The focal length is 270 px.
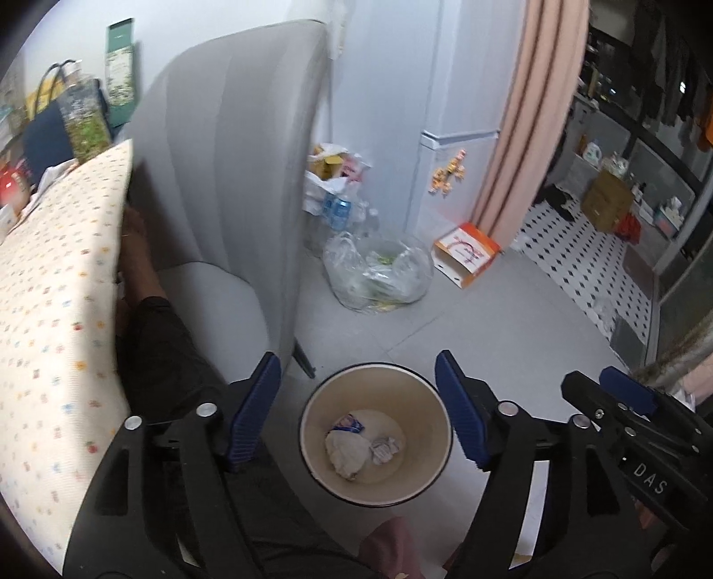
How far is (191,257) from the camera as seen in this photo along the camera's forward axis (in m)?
0.53

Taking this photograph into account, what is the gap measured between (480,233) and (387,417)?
945 millimetres

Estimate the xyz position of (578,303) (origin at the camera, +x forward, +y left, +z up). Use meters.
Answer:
(1.095, -1.176, -0.097)

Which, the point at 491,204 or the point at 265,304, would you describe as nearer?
the point at 265,304

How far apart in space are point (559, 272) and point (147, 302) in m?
1.72

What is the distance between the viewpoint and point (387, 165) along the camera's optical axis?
35.43 inches

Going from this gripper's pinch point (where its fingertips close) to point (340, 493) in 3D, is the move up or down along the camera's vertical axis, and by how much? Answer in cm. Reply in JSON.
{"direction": "down", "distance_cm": 27.2}

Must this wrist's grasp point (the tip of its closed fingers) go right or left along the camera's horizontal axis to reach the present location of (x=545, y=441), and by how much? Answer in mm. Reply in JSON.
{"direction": "right", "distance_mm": 59}

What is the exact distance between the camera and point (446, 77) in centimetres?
53.4

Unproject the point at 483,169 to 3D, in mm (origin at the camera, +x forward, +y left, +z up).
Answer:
(991, -537, 489)

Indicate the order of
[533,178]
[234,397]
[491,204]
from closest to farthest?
[234,397], [533,178], [491,204]

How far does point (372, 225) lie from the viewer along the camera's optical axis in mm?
1058

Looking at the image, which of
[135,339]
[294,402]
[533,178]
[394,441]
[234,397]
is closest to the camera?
[234,397]

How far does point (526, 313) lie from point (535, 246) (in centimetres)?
54.0

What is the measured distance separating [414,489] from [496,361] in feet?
2.33

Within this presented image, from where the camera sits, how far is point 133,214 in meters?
0.41

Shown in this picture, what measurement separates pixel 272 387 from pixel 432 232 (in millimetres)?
1042

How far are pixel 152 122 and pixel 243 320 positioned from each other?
17.03 inches

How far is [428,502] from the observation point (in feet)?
1.96

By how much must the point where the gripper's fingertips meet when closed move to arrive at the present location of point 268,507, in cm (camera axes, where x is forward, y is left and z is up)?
(6.3, 8.6, -18.5)

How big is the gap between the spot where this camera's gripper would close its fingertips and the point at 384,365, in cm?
33.7

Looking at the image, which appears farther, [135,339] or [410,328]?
[410,328]

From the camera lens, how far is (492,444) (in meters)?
0.06

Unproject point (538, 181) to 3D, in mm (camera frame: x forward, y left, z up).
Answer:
(878, -740, 422)

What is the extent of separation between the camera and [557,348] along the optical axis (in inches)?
36.67

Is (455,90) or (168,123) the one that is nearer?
(168,123)

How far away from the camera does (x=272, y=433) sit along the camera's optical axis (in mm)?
711
